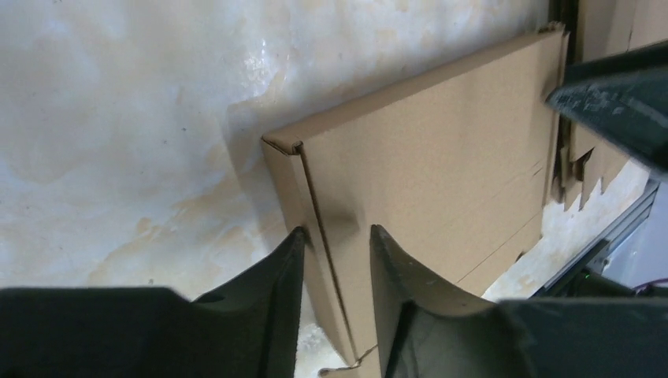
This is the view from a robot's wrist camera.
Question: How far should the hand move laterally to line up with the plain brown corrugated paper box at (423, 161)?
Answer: 4.2 centimeters to the right

